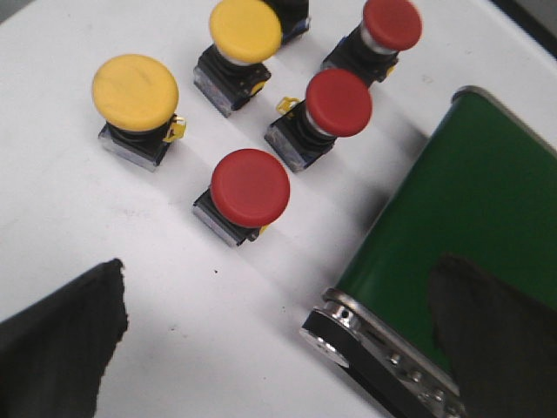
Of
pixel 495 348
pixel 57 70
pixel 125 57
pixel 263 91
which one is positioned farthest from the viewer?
pixel 263 91

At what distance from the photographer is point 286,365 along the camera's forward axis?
0.256 m

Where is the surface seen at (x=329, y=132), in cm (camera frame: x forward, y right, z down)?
(22.2, 2.6, -3.0)

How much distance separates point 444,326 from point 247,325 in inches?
6.92

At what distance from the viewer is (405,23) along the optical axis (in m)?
0.251

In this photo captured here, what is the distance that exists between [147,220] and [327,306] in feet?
0.388

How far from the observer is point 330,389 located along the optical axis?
0.853 ft

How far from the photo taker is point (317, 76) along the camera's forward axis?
225 mm

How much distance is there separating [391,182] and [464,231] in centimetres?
8.4

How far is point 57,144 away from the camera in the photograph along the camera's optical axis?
0.252m

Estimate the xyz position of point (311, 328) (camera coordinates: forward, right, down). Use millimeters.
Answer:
(201, 15, 65)

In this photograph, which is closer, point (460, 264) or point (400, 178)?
point (460, 264)

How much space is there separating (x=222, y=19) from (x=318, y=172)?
120mm

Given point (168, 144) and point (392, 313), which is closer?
point (392, 313)

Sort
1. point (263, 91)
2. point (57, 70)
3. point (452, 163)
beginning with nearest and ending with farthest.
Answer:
point (452, 163)
point (57, 70)
point (263, 91)

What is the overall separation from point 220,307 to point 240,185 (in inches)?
3.63

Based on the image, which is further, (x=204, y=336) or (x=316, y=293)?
(x=316, y=293)

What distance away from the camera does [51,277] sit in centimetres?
23.3

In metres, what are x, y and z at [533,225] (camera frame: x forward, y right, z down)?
(0.243, 0.144, 0.020)

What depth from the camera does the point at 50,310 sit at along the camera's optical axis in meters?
0.073

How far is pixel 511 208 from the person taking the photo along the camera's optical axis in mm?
243

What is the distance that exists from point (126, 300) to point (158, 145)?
0.288ft

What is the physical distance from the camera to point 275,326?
0.260m
